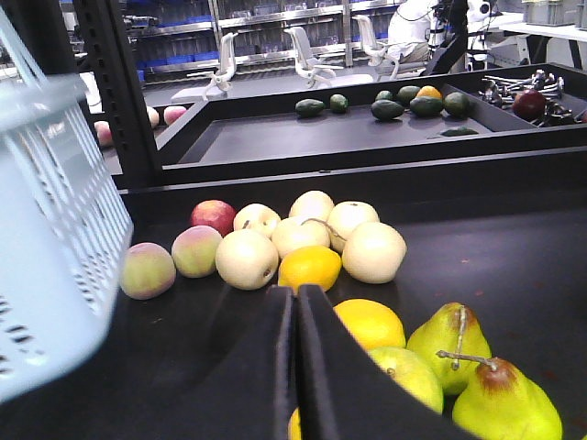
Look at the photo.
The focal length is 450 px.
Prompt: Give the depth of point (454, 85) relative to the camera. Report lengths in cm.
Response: 149.4

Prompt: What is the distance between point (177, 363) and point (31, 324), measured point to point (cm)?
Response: 27.2

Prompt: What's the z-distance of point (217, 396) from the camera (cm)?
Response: 6.8

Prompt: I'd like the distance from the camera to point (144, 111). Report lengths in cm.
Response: 87.5

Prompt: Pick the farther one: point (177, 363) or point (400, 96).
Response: point (400, 96)

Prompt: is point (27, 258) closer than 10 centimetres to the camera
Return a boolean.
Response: False

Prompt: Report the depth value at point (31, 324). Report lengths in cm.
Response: 26.0

